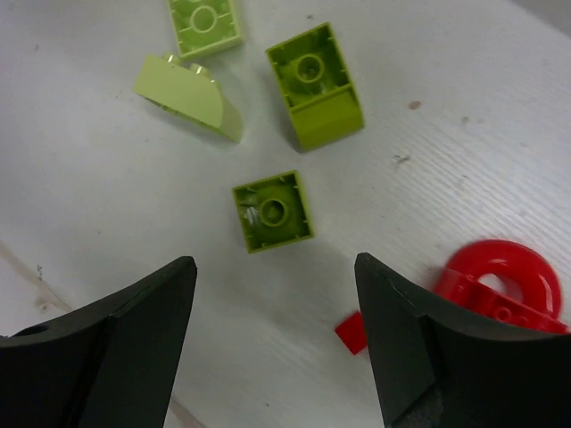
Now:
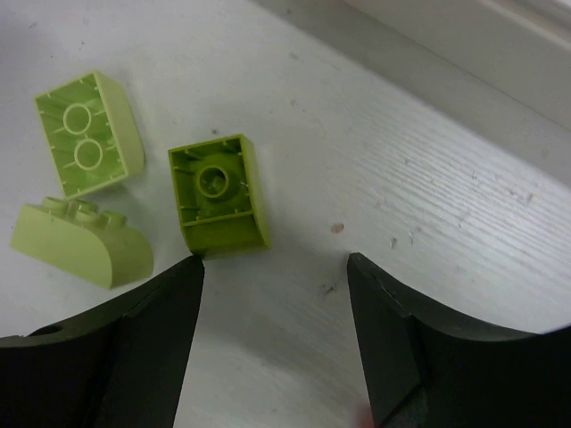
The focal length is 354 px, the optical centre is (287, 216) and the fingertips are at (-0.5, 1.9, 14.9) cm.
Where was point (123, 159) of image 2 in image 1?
[236, 22]
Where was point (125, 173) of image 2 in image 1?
[236, 34]
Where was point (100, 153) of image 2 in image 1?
[214, 19]
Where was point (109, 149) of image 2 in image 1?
[222, 16]
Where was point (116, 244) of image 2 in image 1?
[223, 97]
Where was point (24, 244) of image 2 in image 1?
[145, 88]
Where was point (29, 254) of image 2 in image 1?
[150, 96]
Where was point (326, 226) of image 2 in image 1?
[405, 104]
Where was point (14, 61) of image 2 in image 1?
out of view
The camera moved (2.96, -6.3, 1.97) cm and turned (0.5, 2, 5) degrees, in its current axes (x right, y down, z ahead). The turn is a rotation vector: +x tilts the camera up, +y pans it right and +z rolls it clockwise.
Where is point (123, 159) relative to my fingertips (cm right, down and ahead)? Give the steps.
Same point in image 1: (236, 22)
Lens distortion: small
With the camera's turn undone = (236, 22) rotated by (-0.5, -2, -5) degrees = (207, 30)
Shift in y = 30 − 159 = -129 px
Pixels from centre = 30 − 216 = -186 px
Depth = (focal length × move down − pixels from centre × move ahead) / shift = (354 × (-6.3) − (-186) × 1.97) / (-129) = (-2230.2 − (-366.42)) / (-129) = -1863.78 / (-129) = 14.4 cm
Right of the camera = (x − centre x) × depth / focal length = (123 − 287) × 14.4 / 354 = -6.7 cm
Down from the camera = (y − centre y) × depth / focal length = (159 − 216) × 14.4 / 354 = -2.3 cm
From the fingertips = (right, down, depth) − fingertips = (-6.7, -2.3, 14.4) − (-0.5, 1.9, 14.9) = (-6.2, -4.2, -0.5) cm
Would closing now pinch that exact spot? no
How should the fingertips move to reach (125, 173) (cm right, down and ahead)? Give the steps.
Same point in image 1: (236, 34)
Lens distortion: small
With the camera's turn undone = (236, 34) rotated by (-0.5, -2, -5) degrees = (208, 42)
Shift in y = 42 − 173 = -131 px
Pixels from centre = 42 − 216 = -174 px
Depth = (focal length × move down − pixels from centre × move ahead) / shift = (354 × (-6.3) − (-174) × 1.97) / (-131) = (-2230.2 − (-342.78)) / (-131) = -1887.42 / (-131) = 14.4 cm
Right of the camera = (x − centre x) × depth / focal length = (125 − 287) × 14.4 / 354 = -6.6 cm
Down from the camera = (y − centre y) × depth / focal length = (173 − 216) × 14.4 / 354 = -1.7 cm
From the fingertips = (right, down, depth) − fingertips = (-6.6, -1.7, 14.4) − (-0.5, 1.9, 14.9) = (-6.1, -3.6, -0.5) cm
Would closing now pinch that exact spot? no
